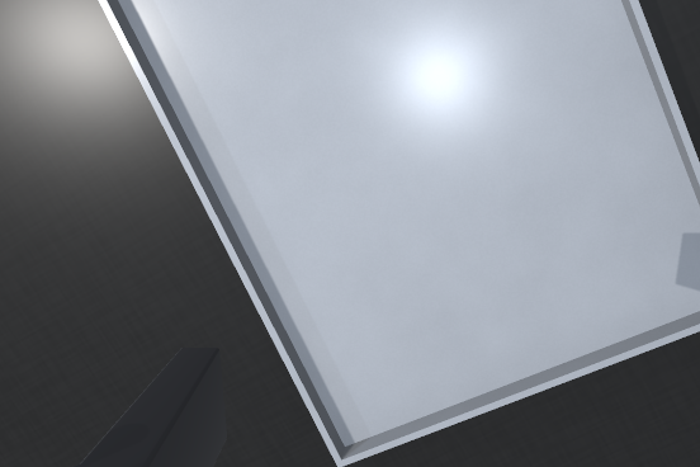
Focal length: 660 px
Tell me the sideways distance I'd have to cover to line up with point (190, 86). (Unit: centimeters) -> 9.5 cm to the left.
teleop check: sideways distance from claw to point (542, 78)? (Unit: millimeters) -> 31 mm to the right.
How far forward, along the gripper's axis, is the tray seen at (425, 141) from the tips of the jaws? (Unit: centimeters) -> About 14.6 cm.
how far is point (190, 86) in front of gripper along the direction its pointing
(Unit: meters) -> About 0.149 m.
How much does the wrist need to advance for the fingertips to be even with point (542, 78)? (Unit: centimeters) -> About 14.6 cm.
